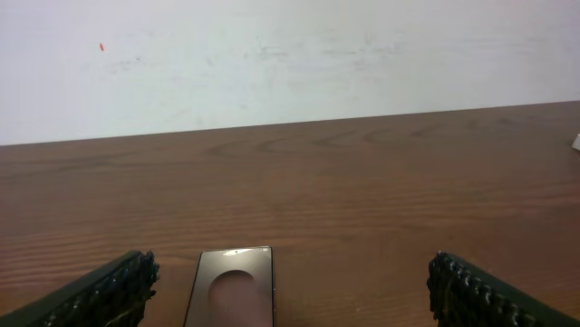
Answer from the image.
What lateral offset do the fingertips have to make up to be aligned with the phone?
Left 55 millimeters
The phone is how far from the camera?
About 269 millimeters
